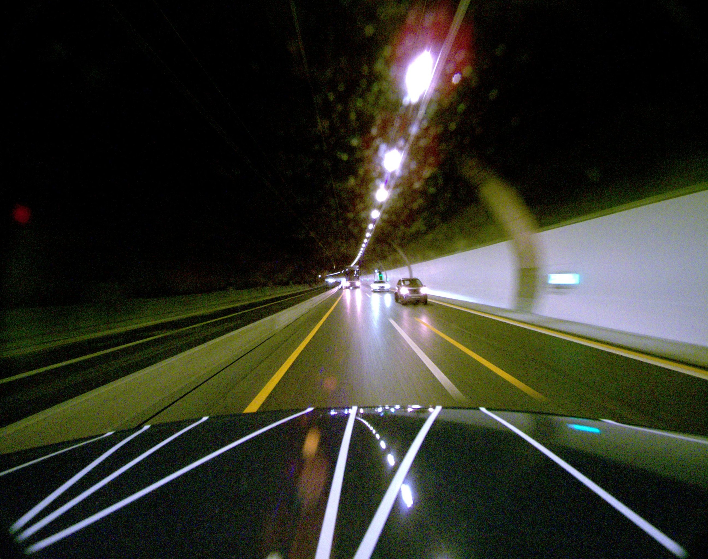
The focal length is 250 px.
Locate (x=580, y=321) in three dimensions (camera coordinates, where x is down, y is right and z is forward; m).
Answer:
(1.17, 6.72, 7.40)

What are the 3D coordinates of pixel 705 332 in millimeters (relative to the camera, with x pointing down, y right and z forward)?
(956, 6731, 4780)

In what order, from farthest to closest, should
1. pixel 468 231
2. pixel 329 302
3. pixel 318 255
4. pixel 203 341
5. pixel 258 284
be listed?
pixel 318 255
pixel 258 284
pixel 329 302
pixel 468 231
pixel 203 341

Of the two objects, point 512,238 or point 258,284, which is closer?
point 512,238

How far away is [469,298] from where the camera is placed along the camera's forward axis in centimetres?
1482

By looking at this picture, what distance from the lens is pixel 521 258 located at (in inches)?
402

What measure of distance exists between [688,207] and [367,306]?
38.6ft

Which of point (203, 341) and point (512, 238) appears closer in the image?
point (203, 341)

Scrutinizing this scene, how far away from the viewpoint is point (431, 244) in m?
19.6

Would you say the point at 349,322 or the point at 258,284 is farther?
the point at 258,284

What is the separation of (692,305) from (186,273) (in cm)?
1930

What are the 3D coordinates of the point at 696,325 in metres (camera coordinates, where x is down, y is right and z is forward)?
(0.86, 6.77, 4.93)

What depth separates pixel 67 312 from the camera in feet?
27.8

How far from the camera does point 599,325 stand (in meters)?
6.83

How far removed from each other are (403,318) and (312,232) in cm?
2272

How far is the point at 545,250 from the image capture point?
883 centimetres

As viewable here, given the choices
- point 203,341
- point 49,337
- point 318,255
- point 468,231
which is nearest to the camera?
point 203,341

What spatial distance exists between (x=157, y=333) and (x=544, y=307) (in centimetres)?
1374

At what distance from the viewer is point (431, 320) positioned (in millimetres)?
9209

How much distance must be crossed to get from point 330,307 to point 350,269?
29479 mm

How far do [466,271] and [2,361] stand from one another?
1815 cm

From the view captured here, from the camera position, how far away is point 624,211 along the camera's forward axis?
19.8 feet

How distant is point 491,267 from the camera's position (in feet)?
41.1
